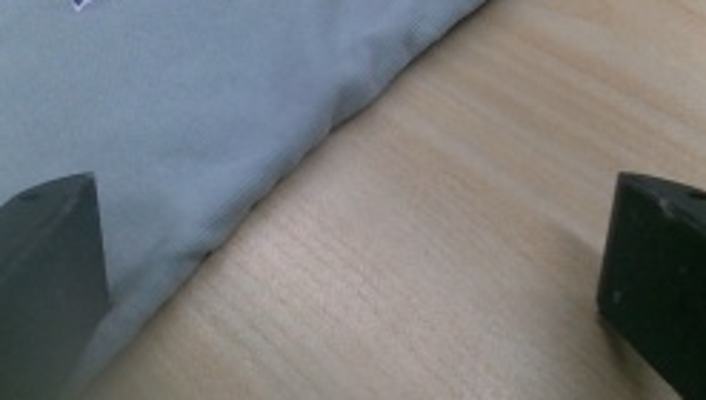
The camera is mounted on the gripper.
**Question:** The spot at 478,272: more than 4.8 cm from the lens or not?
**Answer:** yes

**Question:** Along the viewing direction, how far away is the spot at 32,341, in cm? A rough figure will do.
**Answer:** The depth is 7 cm.

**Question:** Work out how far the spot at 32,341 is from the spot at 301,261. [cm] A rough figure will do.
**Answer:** Close to 5 cm.

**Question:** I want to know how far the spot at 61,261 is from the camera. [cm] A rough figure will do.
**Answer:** Looks like 7 cm.

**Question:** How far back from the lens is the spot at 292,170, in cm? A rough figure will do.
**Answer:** Approximately 11 cm.

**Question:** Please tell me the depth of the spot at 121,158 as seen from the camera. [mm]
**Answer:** Its depth is about 111 mm.

